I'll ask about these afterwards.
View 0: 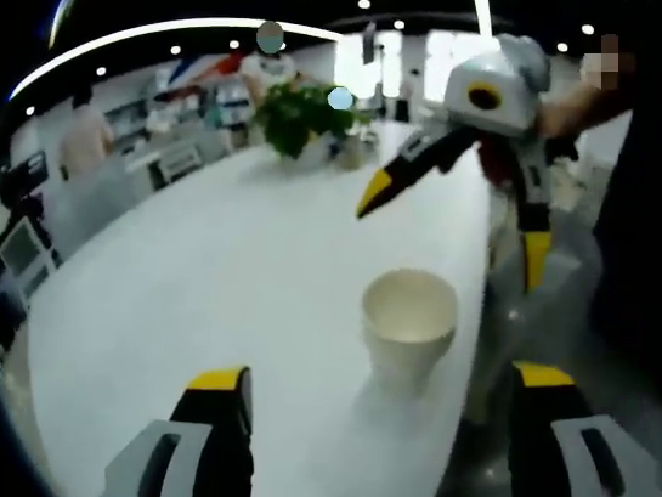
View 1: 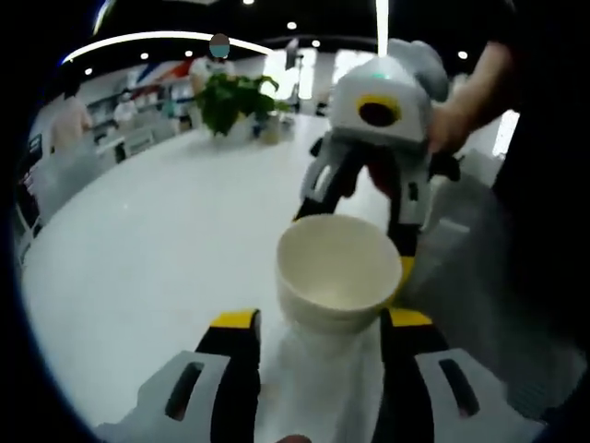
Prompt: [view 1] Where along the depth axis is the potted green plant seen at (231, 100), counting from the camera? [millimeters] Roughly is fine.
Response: The potted green plant seen at (231, 100) appears at a camera distance of 516 millimeters.

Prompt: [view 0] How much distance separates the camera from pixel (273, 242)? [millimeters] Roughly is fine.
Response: The camera's distance to pixel (273, 242) comes out to 475 millimeters.

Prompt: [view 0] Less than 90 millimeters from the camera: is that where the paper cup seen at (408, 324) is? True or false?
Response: False

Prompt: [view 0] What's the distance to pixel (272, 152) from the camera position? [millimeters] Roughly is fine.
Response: Looking through the camera, pixel (272, 152) is about 1153 millimeters away.

